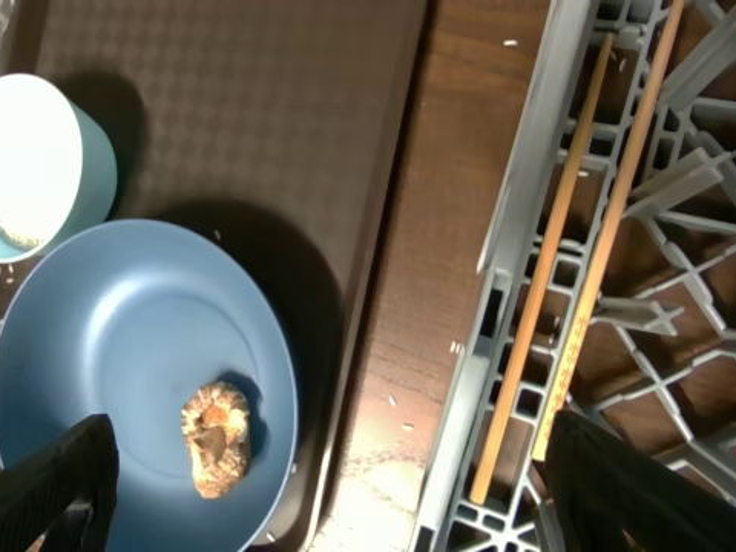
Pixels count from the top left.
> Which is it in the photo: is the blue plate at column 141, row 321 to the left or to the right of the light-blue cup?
Right
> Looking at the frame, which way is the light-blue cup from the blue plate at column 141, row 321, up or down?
Up
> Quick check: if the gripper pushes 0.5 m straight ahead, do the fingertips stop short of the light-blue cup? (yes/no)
No
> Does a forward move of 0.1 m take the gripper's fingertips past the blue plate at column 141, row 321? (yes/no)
No
